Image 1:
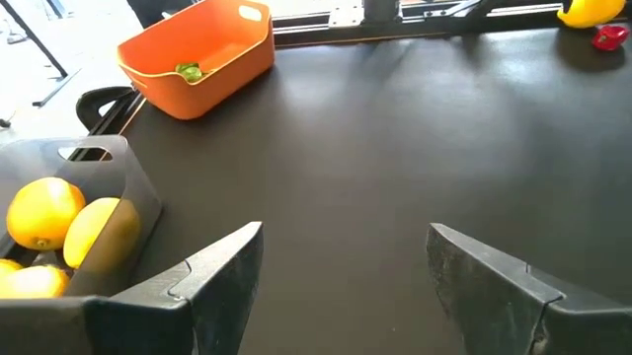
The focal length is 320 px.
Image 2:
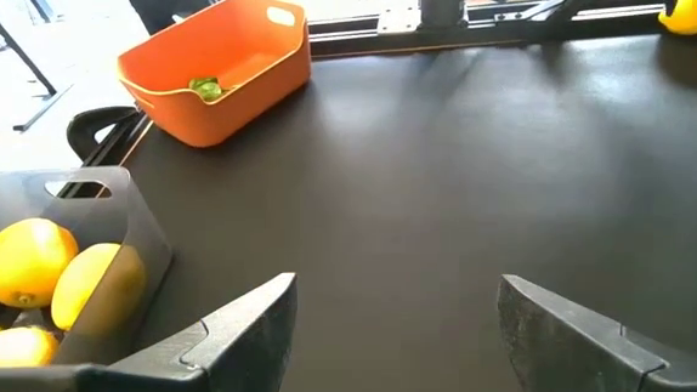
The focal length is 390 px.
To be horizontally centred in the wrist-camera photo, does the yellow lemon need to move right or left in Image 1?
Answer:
Right
